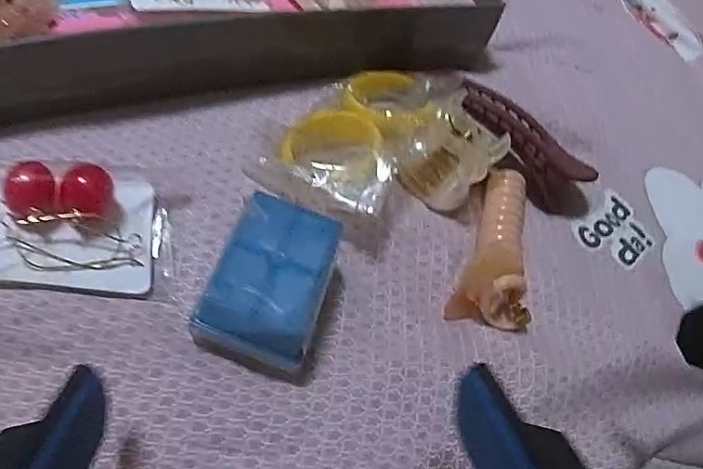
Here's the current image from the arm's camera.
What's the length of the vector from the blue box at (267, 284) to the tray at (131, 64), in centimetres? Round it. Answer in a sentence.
The actual distance between the blue box at (267, 284) and the tray at (131, 64) is close to 10 centimetres.
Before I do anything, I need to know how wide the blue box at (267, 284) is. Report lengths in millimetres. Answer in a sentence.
The physical width of the blue box at (267, 284) comes out to 30 millimetres.
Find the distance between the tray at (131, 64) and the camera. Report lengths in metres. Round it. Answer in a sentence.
The depth of the tray at (131, 64) is 0.20 metres.
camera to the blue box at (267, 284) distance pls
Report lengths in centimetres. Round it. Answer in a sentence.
The camera is separated from the blue box at (267, 284) by 15 centimetres.
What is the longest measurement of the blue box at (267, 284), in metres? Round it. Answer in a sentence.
In the real world, the longest dimension of the blue box at (267, 284) is about 0.05 metres.
